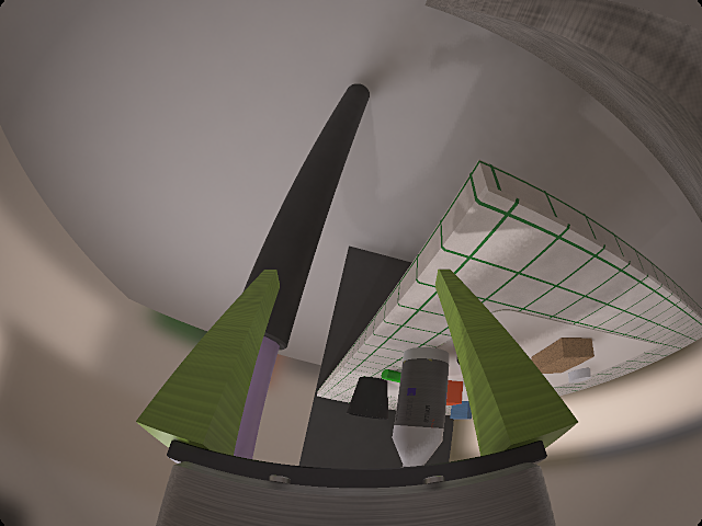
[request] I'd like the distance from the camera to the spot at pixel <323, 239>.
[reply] ~1648 mm.
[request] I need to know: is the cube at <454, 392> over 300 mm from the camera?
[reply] Yes.
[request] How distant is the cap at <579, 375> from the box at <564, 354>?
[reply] ~230 mm.
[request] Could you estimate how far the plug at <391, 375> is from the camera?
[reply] ~438 mm.
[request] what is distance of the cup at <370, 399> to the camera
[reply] ~496 mm.
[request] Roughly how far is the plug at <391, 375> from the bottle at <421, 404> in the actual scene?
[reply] ~160 mm.
